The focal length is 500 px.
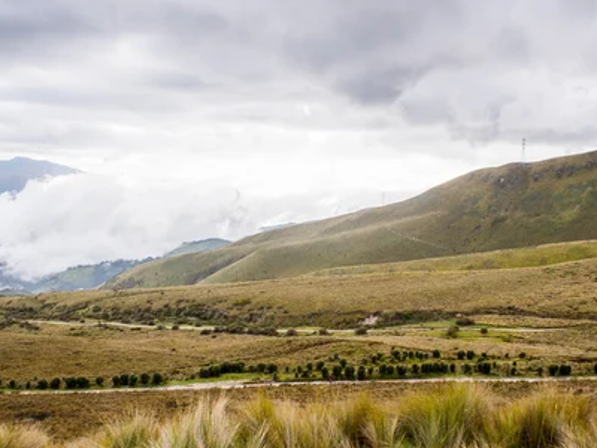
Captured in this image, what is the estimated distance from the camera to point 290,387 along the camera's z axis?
2936 centimetres

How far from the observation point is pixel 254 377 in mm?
37968

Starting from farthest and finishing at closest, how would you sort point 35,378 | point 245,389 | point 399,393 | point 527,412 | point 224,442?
point 35,378
point 245,389
point 399,393
point 527,412
point 224,442

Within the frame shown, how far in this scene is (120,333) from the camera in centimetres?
7890

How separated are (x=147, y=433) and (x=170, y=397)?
22.1 m

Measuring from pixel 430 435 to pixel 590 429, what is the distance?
2.02 m

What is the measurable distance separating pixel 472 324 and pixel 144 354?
127 feet

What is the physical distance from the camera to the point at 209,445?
5214mm

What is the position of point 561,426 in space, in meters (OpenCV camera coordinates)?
(3.33, 2.56, 5.94)

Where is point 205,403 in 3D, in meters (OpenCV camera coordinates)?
(-1.10, 2.15, 5.92)

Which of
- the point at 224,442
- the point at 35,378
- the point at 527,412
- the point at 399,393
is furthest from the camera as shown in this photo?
the point at 35,378

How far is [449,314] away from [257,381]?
43.6 meters

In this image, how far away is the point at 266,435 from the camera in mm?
5675

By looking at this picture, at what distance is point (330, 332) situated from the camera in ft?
222

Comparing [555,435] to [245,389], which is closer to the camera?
[555,435]

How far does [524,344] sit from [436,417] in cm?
4334

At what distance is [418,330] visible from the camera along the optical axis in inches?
2335

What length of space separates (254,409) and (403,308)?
74886 mm

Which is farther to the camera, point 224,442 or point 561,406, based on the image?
point 561,406

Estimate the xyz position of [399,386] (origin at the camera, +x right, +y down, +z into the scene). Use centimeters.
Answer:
(590, 950, 2829)

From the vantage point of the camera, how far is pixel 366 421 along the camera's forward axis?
21.0 feet

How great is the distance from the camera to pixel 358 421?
21.1 ft

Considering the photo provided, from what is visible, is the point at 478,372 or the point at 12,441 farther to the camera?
the point at 478,372
